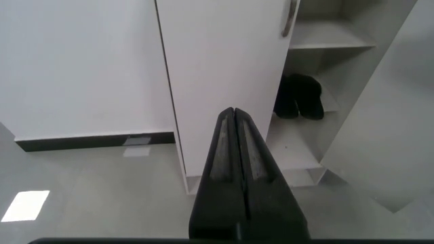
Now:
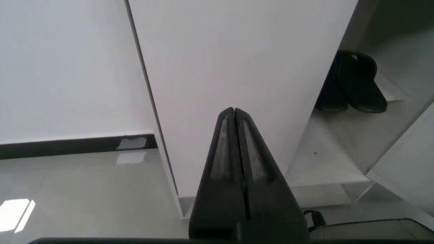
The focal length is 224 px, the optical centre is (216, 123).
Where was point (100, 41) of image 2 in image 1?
[132, 67]
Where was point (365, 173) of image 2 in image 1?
[319, 162]
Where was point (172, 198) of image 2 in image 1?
[182, 179]
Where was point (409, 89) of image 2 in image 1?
[341, 103]
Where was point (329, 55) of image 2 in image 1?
[277, 89]
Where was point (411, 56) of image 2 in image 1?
[342, 82]
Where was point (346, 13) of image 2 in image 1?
[282, 69]
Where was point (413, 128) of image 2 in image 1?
[342, 129]
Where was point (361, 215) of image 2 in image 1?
[321, 193]
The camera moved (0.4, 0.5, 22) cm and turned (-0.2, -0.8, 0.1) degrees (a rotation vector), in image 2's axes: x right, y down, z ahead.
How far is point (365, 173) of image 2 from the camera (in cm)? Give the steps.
In image 1: (319, 162)
Lens distortion: small
Corrected for the turn = (319, 162) rotated by (0.2, 0.8, -0.1) degrees = (323, 161)
Parallax in x = 323 - 365 = -42 px
Pixels from centre = 323 - 216 = 107 px
Depth = (focal length * move right - pixels from centre * move ahead) / parallax = (224 * 0.4 - 107 * 22) / (-42) = (89.6 - 2354) / (-42) = -2264.4 / (-42) = 53.9 cm
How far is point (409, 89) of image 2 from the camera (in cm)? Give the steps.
In image 1: (341, 103)
Lens distortion: small
Corrected for the turn = (341, 103) rotated by (0.2, 0.8, -0.1) degrees = (345, 102)
Parallax in x = 345 - 409 = -64 px
Pixels from centre = 345 - 216 = 129 px
Depth = (focal length * move right - pixels from centre * move ahead) / parallax = (224 * 0.4 - 129 * 22) / (-64) = (89.6 - 2838) / (-64) = -2748.4 / (-64) = 42.9 cm
